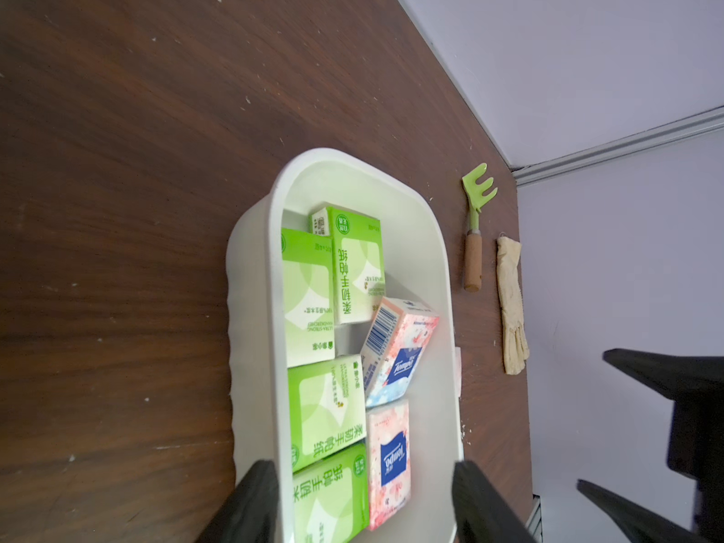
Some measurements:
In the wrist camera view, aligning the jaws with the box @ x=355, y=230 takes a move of 12mm left and 24mm up.
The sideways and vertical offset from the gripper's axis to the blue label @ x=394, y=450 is 17mm right and 117mm down.
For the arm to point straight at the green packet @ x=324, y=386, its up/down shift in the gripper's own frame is 43mm down.
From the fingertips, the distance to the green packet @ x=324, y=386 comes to 91mm.
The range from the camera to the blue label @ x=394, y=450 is 230mm.
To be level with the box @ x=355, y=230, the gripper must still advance 147mm.
